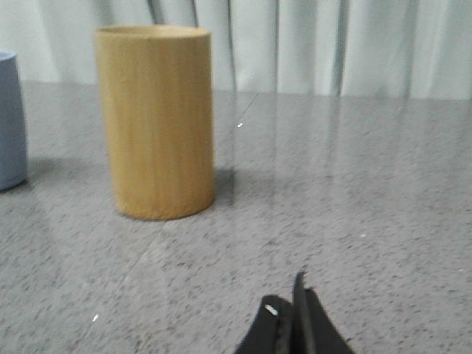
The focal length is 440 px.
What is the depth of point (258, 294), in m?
0.261
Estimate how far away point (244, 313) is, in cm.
24.5
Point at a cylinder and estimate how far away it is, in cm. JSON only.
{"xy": [155, 121], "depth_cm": 30.5}
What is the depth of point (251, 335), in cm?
9.1
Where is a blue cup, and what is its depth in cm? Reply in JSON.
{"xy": [10, 119], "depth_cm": 36.2}
